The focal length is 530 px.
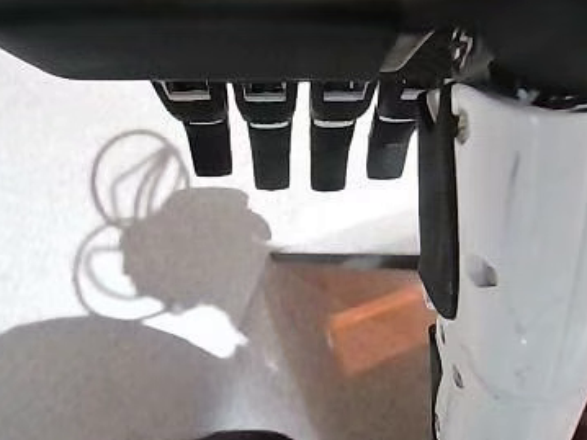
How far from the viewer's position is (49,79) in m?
0.556

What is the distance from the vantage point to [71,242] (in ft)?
1.745

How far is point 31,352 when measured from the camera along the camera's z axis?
19.83 inches

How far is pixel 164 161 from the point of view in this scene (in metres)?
0.570

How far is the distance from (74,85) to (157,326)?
26.5cm

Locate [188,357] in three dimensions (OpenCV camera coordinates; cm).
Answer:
(-10.5, 13.9, 53.6)

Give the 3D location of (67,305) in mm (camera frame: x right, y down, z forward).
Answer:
(-219, 83, 520)

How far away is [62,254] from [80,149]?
109mm

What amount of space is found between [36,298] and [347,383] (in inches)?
12.76

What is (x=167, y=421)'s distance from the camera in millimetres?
518

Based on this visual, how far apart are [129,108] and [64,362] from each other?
0.265 metres

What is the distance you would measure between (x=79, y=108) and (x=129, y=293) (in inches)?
7.87

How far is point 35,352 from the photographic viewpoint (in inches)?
19.86

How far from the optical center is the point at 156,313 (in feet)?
1.764

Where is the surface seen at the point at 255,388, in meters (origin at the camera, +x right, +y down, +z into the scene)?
(-0.039, 0.173, 0.545)

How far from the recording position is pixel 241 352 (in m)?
0.549

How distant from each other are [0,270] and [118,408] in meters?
0.172

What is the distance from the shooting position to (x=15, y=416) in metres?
0.490
